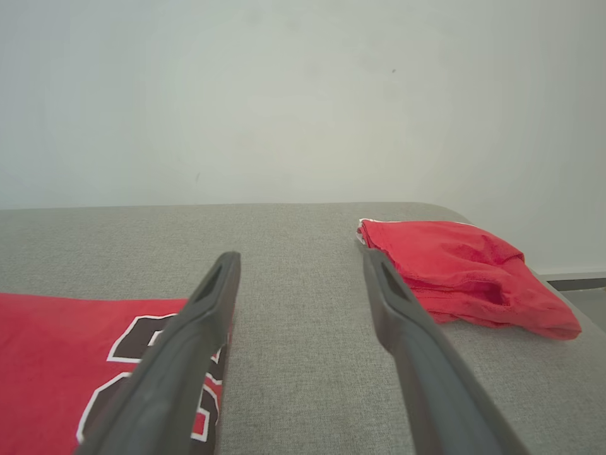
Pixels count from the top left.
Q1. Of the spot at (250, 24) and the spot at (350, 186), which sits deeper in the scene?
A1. the spot at (350, 186)

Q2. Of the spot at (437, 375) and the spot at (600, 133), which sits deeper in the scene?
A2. the spot at (600, 133)

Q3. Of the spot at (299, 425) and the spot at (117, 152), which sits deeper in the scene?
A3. the spot at (117, 152)

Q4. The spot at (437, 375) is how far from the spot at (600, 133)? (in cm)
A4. I get 91 centimeters.

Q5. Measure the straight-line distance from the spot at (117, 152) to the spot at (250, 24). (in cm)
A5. Looks like 34 centimeters.

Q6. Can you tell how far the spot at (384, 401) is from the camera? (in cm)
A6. It's roughly 20 centimeters from the lens.

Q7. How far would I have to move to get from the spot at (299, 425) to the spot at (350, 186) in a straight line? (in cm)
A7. The distance is about 55 centimeters.

